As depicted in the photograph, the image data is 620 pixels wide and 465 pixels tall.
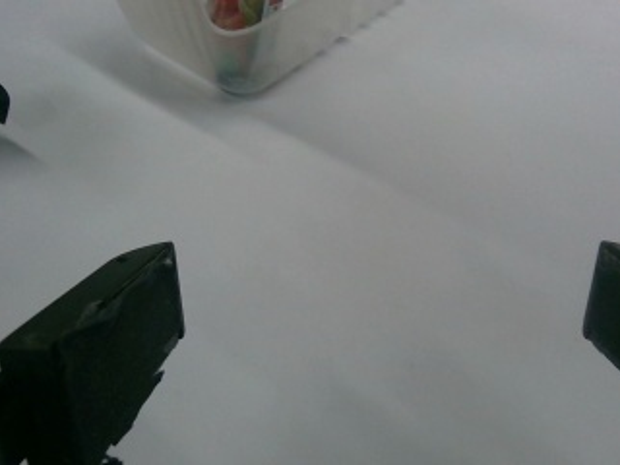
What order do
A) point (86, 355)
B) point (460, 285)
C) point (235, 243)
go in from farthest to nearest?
point (235, 243) → point (460, 285) → point (86, 355)

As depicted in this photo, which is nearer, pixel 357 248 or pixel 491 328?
pixel 491 328

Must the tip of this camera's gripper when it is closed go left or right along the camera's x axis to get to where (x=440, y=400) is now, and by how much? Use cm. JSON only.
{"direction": "right", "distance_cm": 3.5}

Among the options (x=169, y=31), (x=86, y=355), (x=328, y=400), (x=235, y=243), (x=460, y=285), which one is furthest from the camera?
(x=169, y=31)

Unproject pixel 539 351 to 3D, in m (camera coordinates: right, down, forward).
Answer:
(0.101, 0.052, 0.177)

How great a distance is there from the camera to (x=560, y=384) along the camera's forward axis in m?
0.17

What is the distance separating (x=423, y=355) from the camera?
0.18 metres

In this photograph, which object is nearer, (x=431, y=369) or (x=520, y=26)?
(x=431, y=369)

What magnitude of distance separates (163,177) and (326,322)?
0.13m

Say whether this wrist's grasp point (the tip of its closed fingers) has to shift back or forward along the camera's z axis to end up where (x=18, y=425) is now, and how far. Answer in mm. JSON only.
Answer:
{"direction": "back", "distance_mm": 50}

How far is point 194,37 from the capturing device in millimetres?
257

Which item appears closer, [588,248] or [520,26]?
[588,248]

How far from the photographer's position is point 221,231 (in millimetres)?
224

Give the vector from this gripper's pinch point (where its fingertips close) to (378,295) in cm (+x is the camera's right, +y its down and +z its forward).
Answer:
(1.4, 2.3, 8.6)

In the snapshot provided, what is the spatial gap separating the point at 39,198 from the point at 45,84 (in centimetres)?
10.8

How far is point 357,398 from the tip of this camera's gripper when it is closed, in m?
0.09

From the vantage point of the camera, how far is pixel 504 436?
160 millimetres

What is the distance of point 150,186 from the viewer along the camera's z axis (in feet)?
0.81

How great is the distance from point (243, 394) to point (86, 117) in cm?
21.1

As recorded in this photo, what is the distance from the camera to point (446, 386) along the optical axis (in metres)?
0.17

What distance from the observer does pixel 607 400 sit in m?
0.16

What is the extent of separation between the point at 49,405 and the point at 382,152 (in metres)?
0.22

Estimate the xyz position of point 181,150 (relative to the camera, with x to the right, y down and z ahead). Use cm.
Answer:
(-7.7, -5.0, 26.1)

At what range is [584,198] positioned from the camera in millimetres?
221

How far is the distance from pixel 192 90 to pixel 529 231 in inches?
9.12

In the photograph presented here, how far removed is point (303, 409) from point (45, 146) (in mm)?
222

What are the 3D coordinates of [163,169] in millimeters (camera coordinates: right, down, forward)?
(-84, -37, 252)
